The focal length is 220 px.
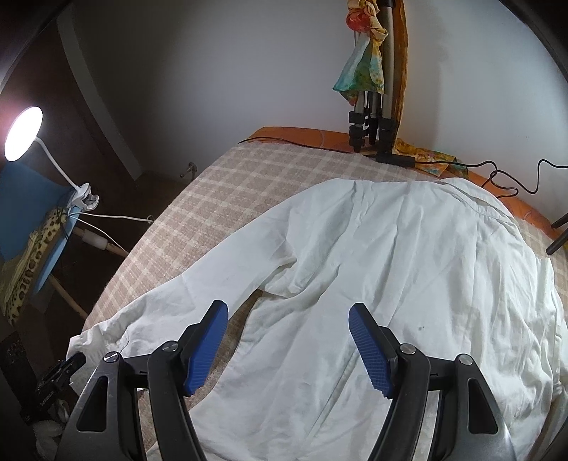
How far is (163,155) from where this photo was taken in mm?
915

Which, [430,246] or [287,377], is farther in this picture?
[430,246]

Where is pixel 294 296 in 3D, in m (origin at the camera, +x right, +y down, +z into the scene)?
(0.009, 0.053, 0.227)

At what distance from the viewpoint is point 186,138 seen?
0.711 metres

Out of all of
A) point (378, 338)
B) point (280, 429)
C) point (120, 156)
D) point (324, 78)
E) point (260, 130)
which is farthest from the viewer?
point (120, 156)

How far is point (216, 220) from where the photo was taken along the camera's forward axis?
318mm

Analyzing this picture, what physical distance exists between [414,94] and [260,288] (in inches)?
15.60

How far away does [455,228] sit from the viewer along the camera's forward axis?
217mm

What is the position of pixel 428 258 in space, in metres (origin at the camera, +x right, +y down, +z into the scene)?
(0.161, 0.014, 0.211)

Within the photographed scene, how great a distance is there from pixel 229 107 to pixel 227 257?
0.464 m

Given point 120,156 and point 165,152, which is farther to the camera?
point 120,156

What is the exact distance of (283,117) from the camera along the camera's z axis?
455mm

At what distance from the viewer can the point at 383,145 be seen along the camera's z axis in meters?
0.322

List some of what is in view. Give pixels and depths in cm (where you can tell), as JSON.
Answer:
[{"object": "checked beige blanket", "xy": [220, 184], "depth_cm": 36.9}, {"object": "tripod", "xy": [373, 117], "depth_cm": 29.9}, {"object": "clip lamp", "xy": [23, 133]}, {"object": "black cable", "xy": [495, 172]}]

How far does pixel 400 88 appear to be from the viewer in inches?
9.29

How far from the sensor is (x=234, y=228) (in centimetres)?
30.1

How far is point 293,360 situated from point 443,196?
284 mm

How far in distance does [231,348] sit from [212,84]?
2.011ft
